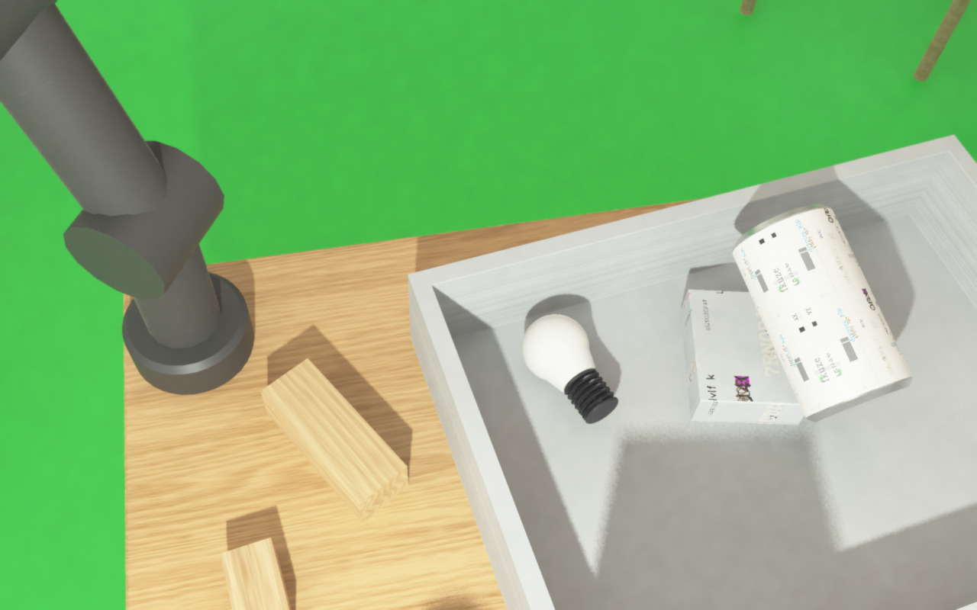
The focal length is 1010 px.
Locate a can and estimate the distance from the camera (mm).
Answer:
(820, 313), 594 mm

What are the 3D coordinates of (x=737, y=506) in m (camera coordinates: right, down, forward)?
(0.155, 0.125, 0.629)

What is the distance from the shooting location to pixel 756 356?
0.655m

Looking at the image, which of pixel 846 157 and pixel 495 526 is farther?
pixel 846 157

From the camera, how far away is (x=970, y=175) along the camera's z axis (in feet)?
2.268

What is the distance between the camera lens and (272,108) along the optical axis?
194.0 centimetres

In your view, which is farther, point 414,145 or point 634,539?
point 414,145

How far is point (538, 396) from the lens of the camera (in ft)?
2.181

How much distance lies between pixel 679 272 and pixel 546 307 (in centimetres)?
10.2

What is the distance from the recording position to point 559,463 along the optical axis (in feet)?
2.098

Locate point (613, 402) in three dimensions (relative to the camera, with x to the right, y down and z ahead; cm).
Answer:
(7.8, 6.1, 63.3)

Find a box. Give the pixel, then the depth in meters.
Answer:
(733, 362), 0.652 meters

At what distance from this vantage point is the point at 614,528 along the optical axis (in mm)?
617

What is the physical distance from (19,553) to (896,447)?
1.254 m

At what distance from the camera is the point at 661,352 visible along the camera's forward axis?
0.687 m

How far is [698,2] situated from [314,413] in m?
1.786

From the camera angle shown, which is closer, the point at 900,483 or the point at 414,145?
the point at 900,483

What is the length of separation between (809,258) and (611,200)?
4.140ft

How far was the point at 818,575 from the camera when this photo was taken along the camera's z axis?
23.89 inches
